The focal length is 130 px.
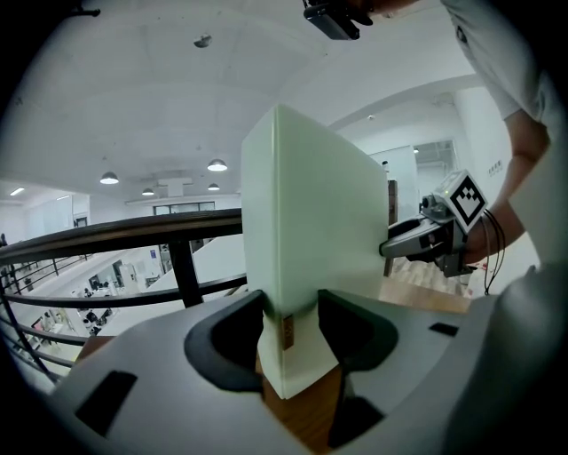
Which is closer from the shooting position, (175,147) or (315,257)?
(315,257)

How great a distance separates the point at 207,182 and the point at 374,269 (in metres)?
6.844

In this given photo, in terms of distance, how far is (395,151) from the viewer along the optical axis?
228.5cm

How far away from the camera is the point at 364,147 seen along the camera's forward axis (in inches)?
112.96

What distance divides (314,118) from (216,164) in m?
2.568

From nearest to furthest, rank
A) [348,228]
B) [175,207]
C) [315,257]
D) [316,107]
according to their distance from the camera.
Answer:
[315,257]
[348,228]
[316,107]
[175,207]

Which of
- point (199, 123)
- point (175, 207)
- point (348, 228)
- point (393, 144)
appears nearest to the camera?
point (348, 228)

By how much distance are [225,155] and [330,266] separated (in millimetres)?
5566

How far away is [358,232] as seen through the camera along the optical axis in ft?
0.418

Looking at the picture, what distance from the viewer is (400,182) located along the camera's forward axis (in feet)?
7.732

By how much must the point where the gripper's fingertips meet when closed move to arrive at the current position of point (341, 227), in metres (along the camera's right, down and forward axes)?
(0.040, -0.052, 0.003)

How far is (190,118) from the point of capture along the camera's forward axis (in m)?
2.322

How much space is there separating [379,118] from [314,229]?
13.284 feet

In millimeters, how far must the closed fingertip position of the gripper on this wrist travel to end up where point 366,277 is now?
91

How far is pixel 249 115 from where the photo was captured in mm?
2770

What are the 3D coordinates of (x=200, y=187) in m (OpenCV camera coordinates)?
(-3.978, -1.741, 5.376)

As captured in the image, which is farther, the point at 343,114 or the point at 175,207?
the point at 175,207

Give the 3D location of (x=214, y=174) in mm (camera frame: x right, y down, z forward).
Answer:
(-3318, -2345, 5449)

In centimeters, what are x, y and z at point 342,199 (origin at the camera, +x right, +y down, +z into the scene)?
(4.9, -2.3, 11.3)

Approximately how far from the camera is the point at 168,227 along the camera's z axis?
27.7cm

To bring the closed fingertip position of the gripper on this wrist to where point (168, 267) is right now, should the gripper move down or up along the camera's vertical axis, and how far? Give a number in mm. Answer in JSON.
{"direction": "down", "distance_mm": 2041}

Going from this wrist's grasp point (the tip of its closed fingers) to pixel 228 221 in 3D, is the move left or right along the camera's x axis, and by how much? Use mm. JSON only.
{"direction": "left", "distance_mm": 176}

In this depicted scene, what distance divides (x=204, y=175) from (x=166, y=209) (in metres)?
2.517

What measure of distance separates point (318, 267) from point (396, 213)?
1580 mm

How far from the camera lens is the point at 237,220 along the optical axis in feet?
1.241

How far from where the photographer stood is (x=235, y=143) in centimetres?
387.5

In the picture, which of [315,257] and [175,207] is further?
[175,207]
